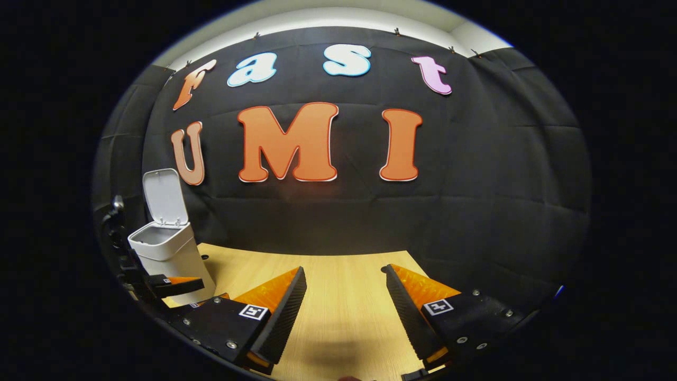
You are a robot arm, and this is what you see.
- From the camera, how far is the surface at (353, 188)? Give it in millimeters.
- In camera coordinates, the surface at (353, 188) has a depth of 590mm.
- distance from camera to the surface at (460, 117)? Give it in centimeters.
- Looking through the camera, the surface at (460, 117) is about 49.7cm away.
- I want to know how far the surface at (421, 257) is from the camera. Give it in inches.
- The distance from the camera to the surface at (421, 257) is 28.2in.
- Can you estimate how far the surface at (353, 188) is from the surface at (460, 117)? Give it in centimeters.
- The estimated distance from the surface at (353, 188) to the surface at (460, 117) is 58.5cm.
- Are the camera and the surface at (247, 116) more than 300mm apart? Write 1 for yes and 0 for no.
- 1
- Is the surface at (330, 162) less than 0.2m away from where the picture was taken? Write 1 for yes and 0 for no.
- 0
